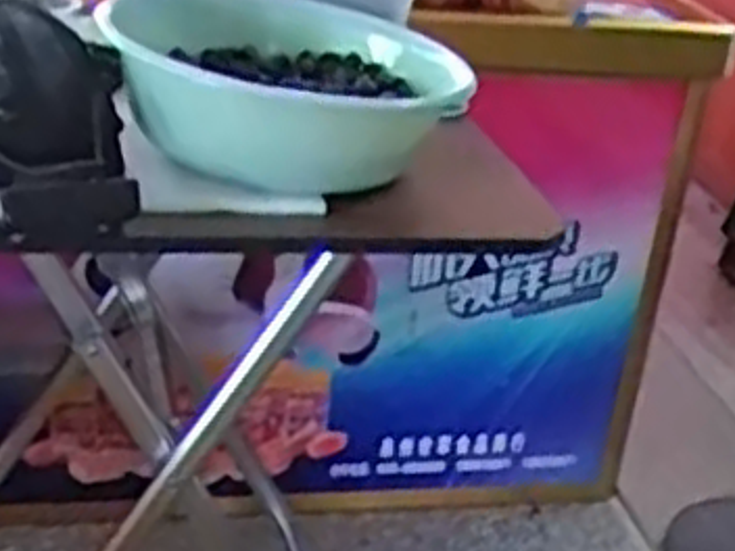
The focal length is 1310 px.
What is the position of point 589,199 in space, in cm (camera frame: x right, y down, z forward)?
(29.0, -9.9, 170.7)

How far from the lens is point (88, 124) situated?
3.253 feet

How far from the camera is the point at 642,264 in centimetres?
174.5

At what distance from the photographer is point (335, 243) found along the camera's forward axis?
0.997 meters

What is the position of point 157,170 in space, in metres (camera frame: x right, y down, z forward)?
(-0.167, -0.084, 1.044)

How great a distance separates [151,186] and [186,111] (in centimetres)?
9.3

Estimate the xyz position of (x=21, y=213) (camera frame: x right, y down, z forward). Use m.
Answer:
(-0.233, -0.042, 0.882)

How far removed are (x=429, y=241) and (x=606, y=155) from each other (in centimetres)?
71.3

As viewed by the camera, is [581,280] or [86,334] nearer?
[86,334]

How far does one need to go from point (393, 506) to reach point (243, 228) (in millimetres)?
940

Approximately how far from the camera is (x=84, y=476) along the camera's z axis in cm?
170.5

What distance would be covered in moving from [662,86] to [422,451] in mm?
589

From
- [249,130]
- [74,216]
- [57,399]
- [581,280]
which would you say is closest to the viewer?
[74,216]

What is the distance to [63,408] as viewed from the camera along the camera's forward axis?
1601 mm

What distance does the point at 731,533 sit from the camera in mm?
1771

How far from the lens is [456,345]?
1756mm

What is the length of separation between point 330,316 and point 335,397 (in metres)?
0.151

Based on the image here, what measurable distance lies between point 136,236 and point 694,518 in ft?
3.651

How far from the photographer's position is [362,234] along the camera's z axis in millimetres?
1005

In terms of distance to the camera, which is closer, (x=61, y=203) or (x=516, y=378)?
(x=61, y=203)

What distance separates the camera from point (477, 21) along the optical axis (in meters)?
1.574

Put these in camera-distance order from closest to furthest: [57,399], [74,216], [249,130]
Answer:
[74,216] → [249,130] → [57,399]

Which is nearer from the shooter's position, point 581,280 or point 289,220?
point 289,220
